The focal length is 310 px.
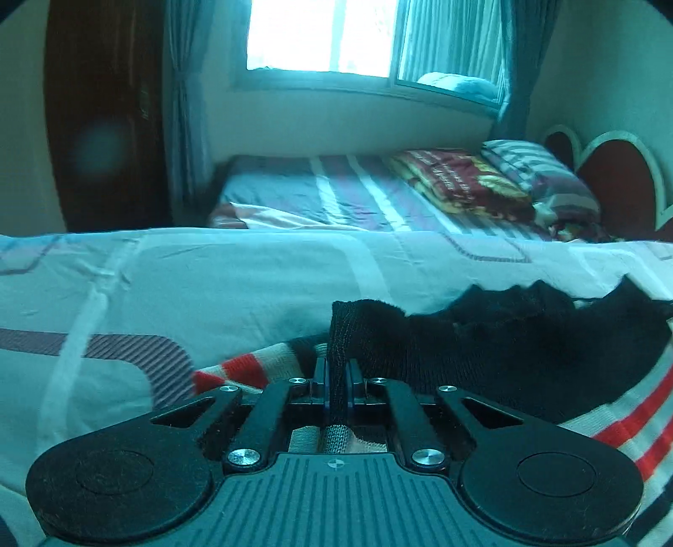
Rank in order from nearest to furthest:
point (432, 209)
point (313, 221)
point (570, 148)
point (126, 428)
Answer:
point (126, 428) → point (313, 221) → point (432, 209) → point (570, 148)

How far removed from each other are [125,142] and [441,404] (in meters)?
1.805

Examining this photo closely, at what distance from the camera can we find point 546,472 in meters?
0.048

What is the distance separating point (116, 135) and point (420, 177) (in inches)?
60.34

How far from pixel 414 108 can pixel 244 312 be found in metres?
1.702

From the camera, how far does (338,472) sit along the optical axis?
0.058 meters

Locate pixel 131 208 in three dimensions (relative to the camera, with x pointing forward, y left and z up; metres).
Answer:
(1.443, 1.136, 0.460)

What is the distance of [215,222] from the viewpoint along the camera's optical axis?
2.506ft

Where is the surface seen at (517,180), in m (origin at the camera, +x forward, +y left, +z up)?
(1.234, -0.871, 0.523)

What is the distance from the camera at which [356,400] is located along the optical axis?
96 millimetres

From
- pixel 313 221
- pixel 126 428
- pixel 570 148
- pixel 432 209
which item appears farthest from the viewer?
pixel 570 148

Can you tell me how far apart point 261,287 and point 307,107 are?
1.490 meters

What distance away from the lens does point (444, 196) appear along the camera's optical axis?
102.5cm

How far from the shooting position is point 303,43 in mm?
1252

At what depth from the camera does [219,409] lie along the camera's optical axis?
7.9 cm

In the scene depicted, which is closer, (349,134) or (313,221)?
(313,221)

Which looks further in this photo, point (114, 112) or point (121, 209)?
point (121, 209)

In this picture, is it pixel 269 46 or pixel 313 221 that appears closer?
pixel 313 221

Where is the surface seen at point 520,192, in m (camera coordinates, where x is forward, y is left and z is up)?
(1.098, -0.781, 0.413)

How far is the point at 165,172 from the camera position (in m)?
1.371

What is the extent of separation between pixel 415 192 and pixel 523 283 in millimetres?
1046

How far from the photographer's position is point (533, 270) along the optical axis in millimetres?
259

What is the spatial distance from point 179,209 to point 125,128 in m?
0.586
